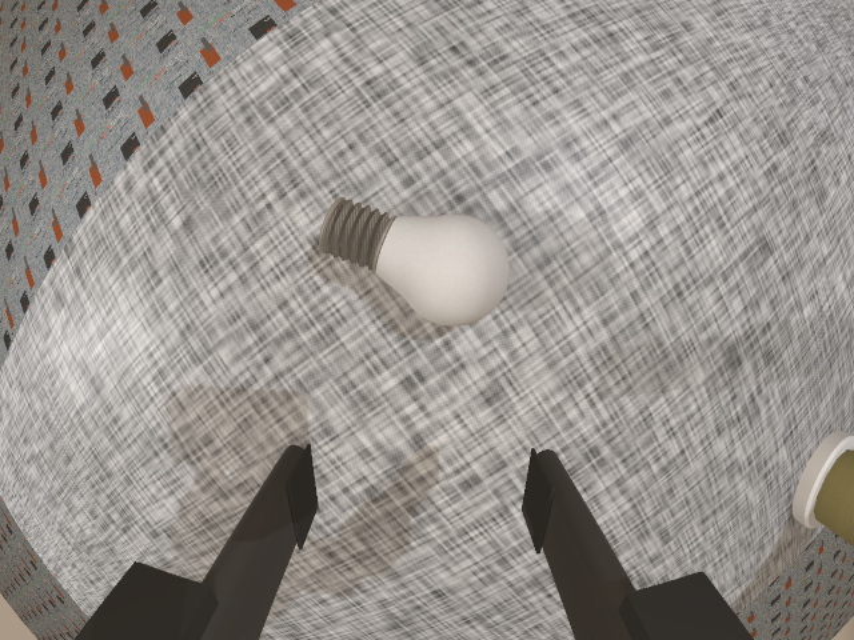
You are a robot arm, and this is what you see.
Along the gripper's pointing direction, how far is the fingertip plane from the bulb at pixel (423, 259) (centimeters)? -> About 4.1 cm, forward only.
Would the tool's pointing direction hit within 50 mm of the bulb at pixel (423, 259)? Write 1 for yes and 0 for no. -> 0
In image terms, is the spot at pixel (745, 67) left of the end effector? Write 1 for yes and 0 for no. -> 0
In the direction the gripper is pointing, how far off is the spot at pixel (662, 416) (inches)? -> The spot at pixel (662, 416): 2.9 in.
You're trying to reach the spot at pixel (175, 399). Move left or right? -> Easy: left.
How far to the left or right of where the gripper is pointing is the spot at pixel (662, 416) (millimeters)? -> It's 137 mm to the right.
